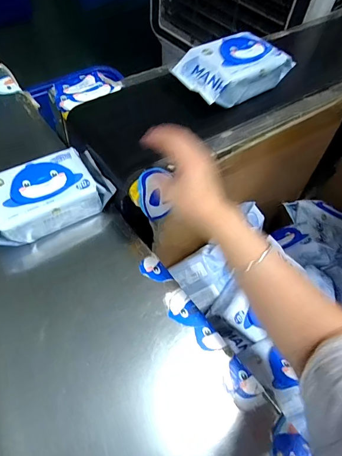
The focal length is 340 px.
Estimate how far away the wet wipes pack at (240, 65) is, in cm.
62.8
